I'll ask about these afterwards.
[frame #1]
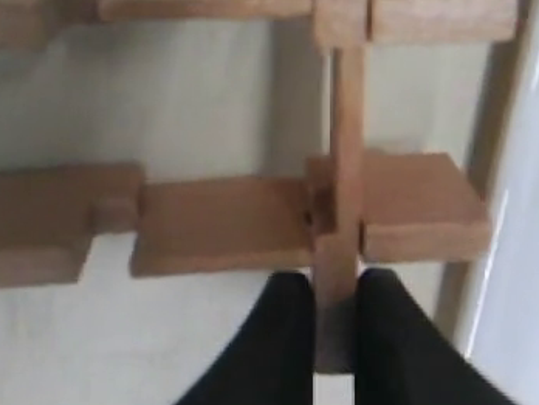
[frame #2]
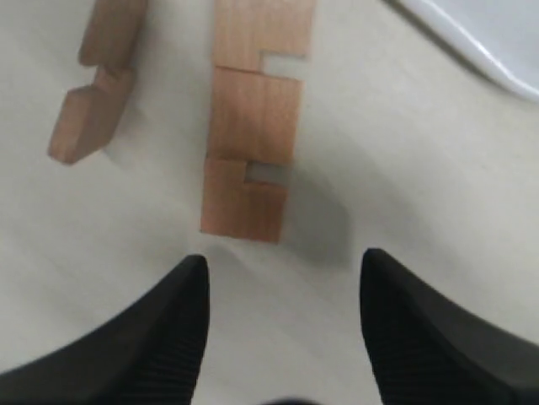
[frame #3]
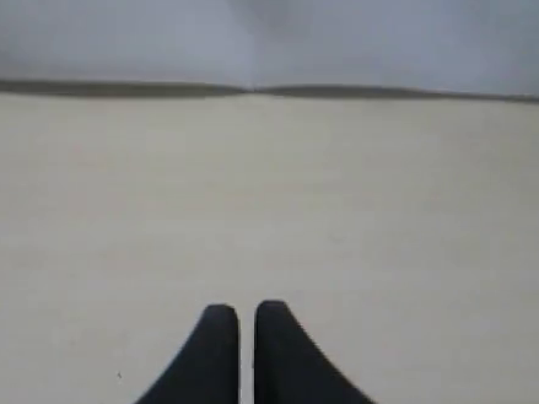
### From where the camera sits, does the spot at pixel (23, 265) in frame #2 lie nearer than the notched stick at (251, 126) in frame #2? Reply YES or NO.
NO

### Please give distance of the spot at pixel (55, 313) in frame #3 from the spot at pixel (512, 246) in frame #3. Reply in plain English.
approx 40.1 cm

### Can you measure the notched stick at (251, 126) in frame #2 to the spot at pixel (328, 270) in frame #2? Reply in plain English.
They're about 5.6 cm apart.

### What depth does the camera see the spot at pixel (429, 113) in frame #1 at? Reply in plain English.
Its depth is about 13.5 cm.

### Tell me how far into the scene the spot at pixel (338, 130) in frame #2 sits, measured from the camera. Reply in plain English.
It's 12.4 cm away.

